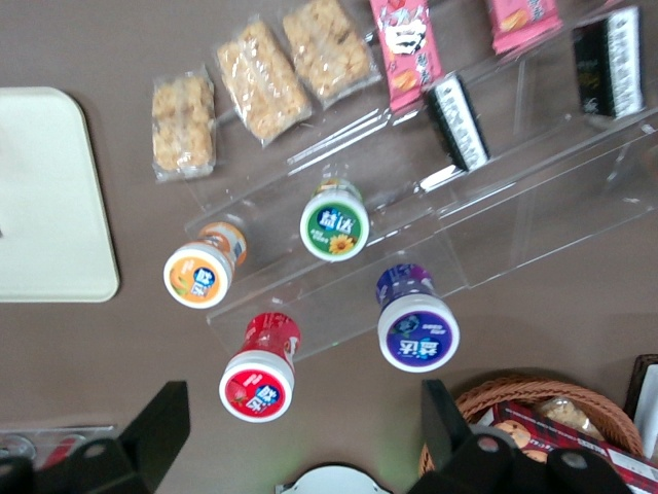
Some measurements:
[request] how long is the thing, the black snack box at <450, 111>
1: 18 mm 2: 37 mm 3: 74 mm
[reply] 3
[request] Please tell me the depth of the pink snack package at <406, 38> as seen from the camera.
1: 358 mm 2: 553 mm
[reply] 1
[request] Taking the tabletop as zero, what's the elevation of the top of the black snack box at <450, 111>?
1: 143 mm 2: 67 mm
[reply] 1
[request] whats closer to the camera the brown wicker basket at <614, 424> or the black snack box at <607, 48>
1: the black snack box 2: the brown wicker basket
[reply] 1
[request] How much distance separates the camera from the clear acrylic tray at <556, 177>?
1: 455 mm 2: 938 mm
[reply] 1
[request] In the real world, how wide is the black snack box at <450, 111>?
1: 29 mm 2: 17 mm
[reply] 1
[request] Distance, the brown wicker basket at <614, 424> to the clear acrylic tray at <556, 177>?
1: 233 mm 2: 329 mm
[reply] 2
